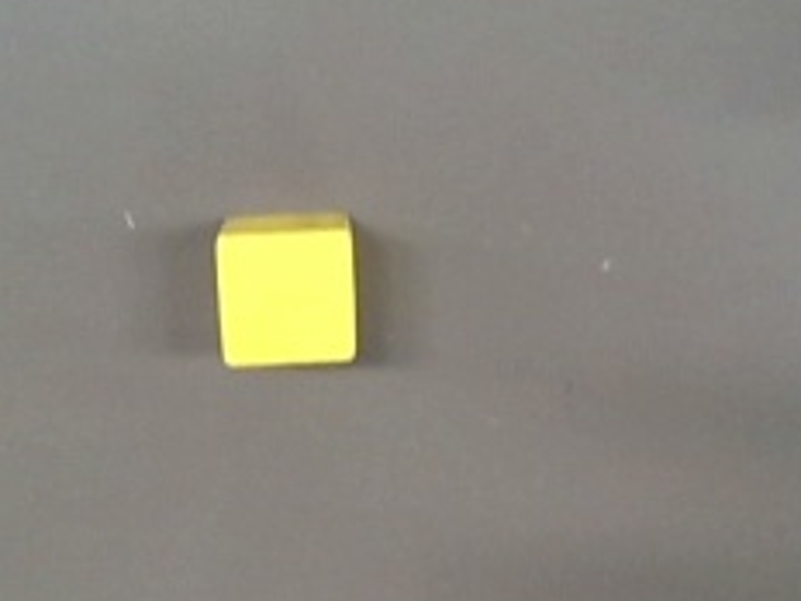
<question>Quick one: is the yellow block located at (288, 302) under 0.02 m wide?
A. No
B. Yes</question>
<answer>A</answer>
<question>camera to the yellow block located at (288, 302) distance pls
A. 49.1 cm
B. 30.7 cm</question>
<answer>A</answer>
